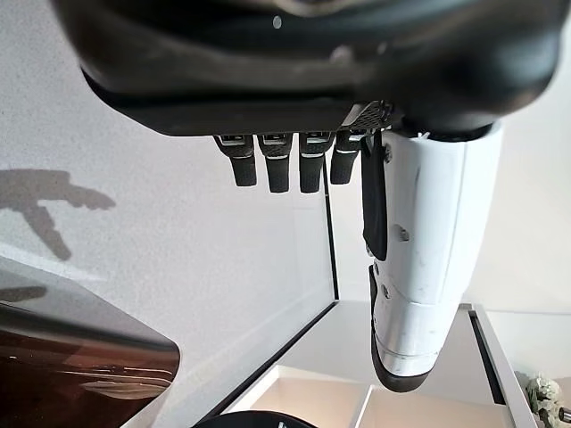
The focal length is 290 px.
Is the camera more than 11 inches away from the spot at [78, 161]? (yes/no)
yes
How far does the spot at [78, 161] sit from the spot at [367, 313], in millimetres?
1114 millimetres
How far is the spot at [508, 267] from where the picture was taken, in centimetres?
106.4 centimetres
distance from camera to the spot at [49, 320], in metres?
0.207 metres
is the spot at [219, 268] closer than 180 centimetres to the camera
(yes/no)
yes
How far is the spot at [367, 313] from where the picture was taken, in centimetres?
120.7 centimetres
